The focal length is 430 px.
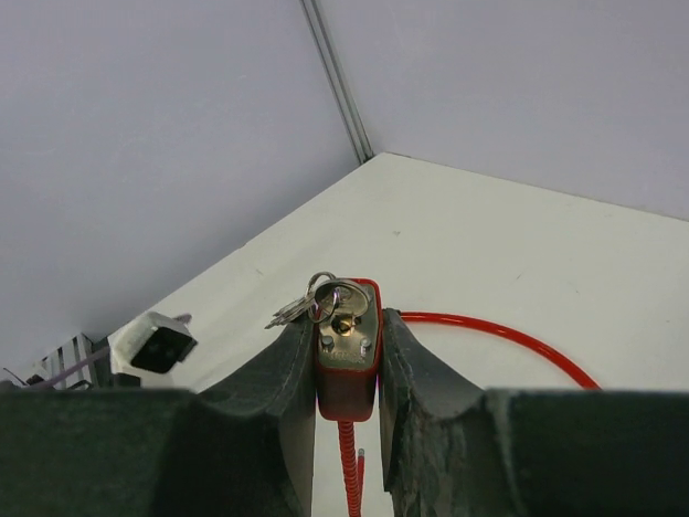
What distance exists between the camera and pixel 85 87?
722 millimetres

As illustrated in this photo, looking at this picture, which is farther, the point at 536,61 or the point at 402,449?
the point at 536,61

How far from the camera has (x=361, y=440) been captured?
0.46 metres

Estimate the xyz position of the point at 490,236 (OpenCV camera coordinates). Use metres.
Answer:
(0.221, -0.032, 0.648)

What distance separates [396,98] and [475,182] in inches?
9.21

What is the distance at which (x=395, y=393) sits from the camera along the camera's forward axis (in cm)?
9.1

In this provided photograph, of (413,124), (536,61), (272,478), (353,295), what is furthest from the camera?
(413,124)

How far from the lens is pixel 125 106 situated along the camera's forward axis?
0.76 meters

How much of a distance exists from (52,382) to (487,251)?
74.0 centimetres

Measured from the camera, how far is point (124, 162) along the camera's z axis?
79.1cm

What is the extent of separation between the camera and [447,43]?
673mm

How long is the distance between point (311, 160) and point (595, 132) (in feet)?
1.98

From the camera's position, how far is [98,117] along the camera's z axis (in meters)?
0.74

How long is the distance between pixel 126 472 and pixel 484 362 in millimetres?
496

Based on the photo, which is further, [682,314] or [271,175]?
[271,175]

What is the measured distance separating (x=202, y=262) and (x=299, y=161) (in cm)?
31.0

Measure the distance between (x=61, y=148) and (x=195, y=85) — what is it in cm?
25.6

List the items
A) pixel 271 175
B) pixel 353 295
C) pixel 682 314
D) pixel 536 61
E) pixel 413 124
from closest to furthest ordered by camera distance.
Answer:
pixel 353 295 → pixel 682 314 → pixel 536 61 → pixel 413 124 → pixel 271 175

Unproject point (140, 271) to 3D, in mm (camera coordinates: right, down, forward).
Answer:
(-409, 26, 871)

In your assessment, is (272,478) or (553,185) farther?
(553,185)

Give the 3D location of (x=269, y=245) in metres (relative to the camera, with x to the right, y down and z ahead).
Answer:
(-0.147, -0.025, 0.856)

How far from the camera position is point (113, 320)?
0.87 meters

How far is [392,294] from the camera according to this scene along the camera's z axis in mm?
626
